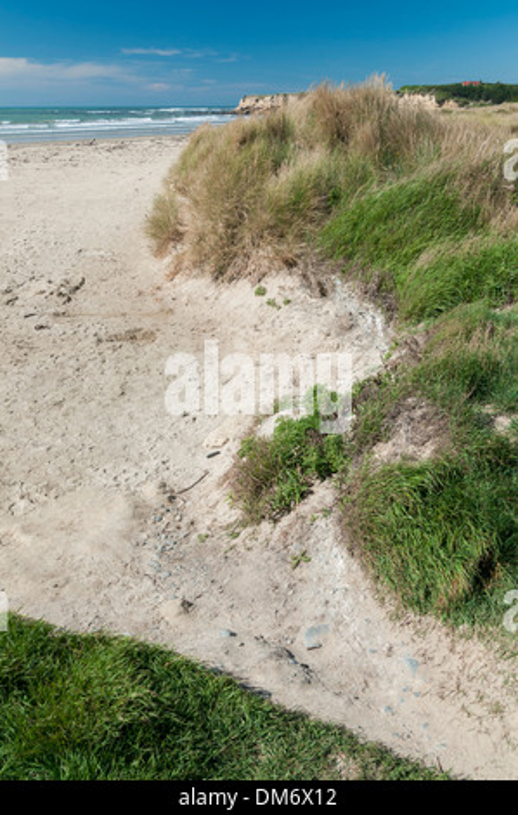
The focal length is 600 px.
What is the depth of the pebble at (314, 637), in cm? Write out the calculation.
Endpoints: (316, 624), (316, 648)
Physical size ≈ 13.7 cm
Size in the image = 648 - 624 = 24 px
Distance from the camera = focal length * physical size / size in the image = 600 * 13.7 / 24 = 342.5 cm
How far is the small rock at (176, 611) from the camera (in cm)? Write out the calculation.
Endpoints: (160, 616), (193, 602)
Physical size ≈ 21.4 cm
Size in the image = sqrt((193 - 160)^2 + (616 - 602)^2) = 36 px
Distance from the camera = focal length * physical size / size in the image = 600 * 21.4 / 36 = 356.7 cm
